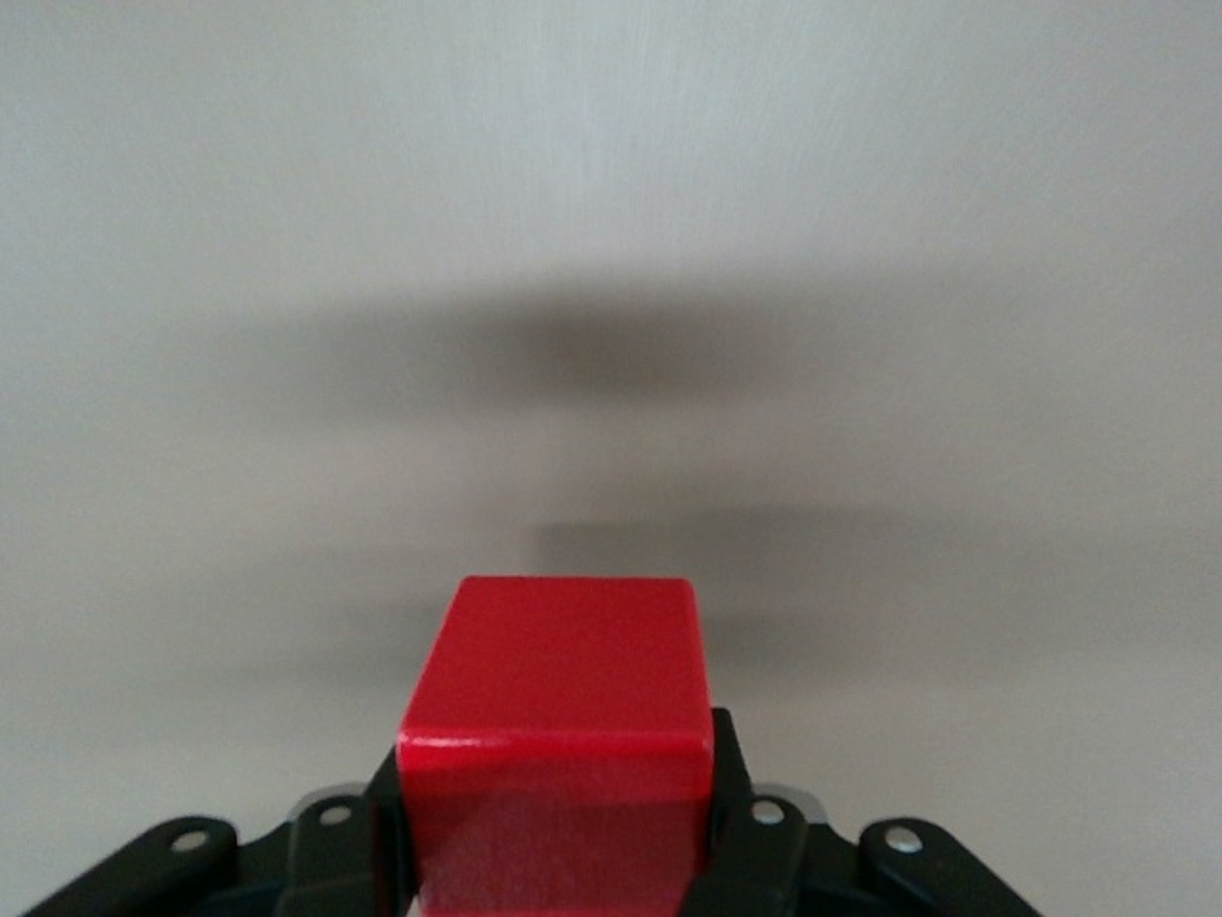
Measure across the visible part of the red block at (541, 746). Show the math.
Real size ≈ 4.7 cm
Edges: (398, 746), (711, 746)
Size in pixels = 711 - 398 = 313 px
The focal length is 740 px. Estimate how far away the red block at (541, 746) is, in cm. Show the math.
Depth = focal length · real size / size in pixels = 740 · 4.7 / 313 = 11.1 cm
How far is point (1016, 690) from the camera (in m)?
0.216
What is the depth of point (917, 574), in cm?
20.4
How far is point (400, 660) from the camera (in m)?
0.215
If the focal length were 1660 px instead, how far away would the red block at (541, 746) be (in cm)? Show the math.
Depth = focal length · real size / size in pixels = 1660 · 4.7 / 313 = 24.9 cm
